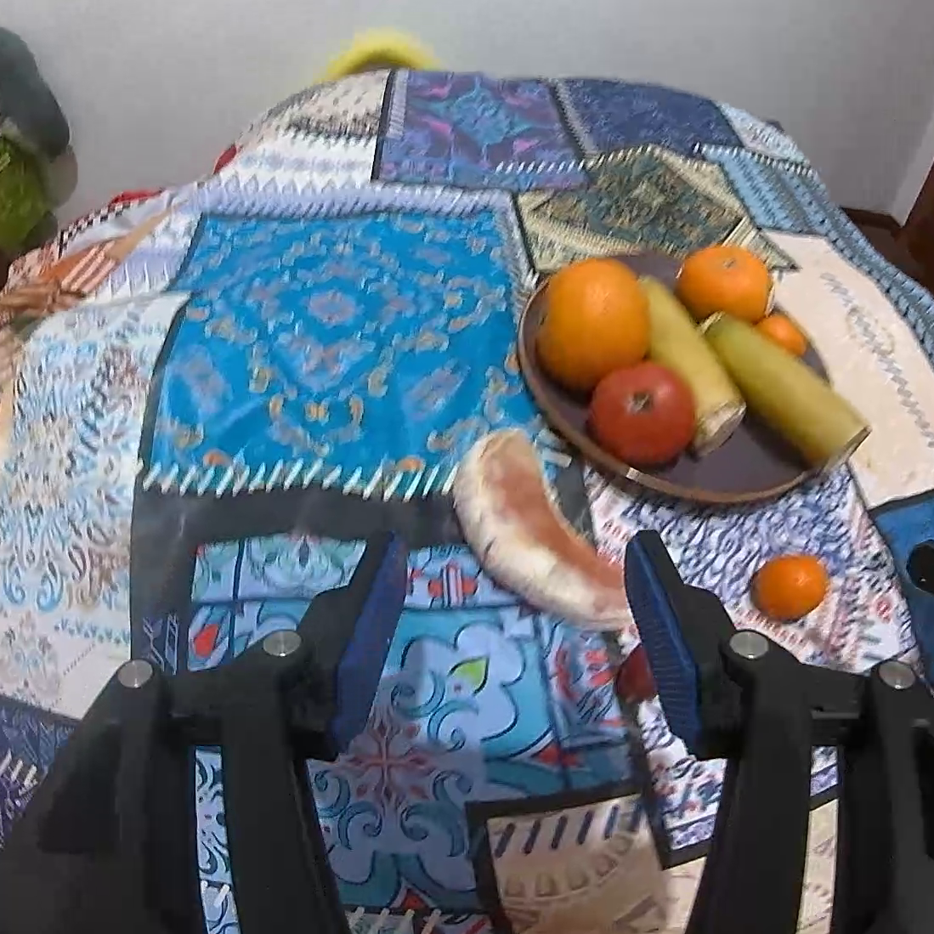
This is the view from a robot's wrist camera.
[request] Do you know how wide the tomato is?
A: 0.051 m B: 0.086 m C: 0.145 m D: 0.245 m
[reply] A
[request] Which object lies further away from the lens, the loose tangerine @ (789, 585) or the small tangerine @ (783, 332)?
A: the small tangerine B: the loose tangerine
[reply] A
[request] How long is the pomelo wedge at its longest point?
A: 0.154 m B: 0.249 m C: 0.059 m D: 0.096 m
[reply] D
[request] How far off is the pomelo wedge @ (526, 534) from the dark round plate @ (755, 460)?
A: 0.272 m B: 0.033 m C: 0.135 m D: 0.067 m
[reply] C
